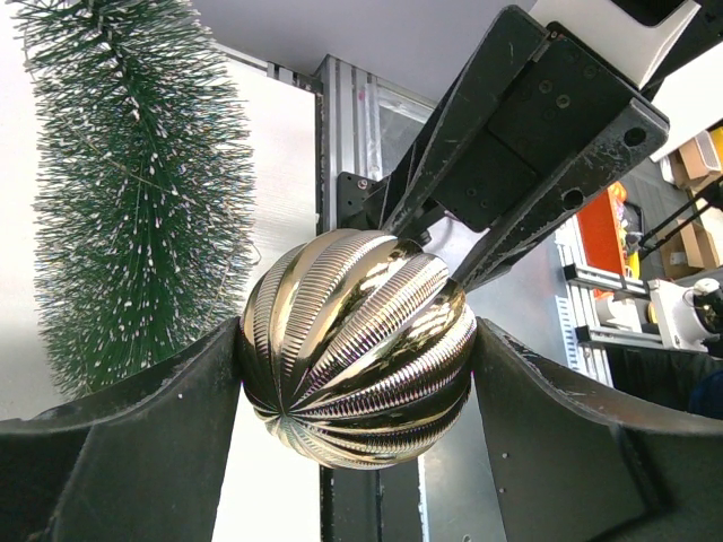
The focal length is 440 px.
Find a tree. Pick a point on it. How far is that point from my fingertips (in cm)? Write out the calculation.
Where the fingertips would meet: at (359, 326), depth ≈ 14.9 cm
Tree: at (144, 202), depth ≈ 19.6 cm
Ahead = object depth − fingertip depth = 19.6 − 14.9 = 4.7 cm
Right of the fingertips ≈ -9.7 cm
Down from the fingertips ≈ -5.0 cm
Total distance = √(ahead² + right² + down²) = √(4.7² + (-9.7)² + (-5.0)²) = 11.9 cm
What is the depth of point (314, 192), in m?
0.609
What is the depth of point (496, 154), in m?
0.201
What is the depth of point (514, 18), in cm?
17.5
